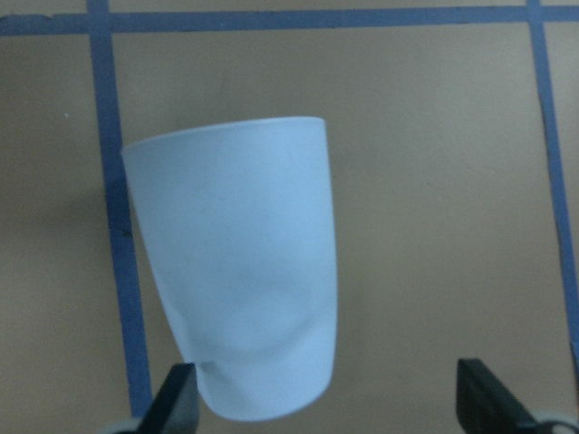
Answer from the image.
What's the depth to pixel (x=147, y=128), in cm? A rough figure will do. about 21 cm
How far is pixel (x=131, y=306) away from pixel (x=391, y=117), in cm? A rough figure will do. about 17 cm
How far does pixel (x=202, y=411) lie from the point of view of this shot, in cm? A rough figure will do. about 21 cm
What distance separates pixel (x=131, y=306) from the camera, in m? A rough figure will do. about 0.21 m
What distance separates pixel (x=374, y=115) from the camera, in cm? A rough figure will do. about 24 cm
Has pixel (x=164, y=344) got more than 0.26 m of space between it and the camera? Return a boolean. false
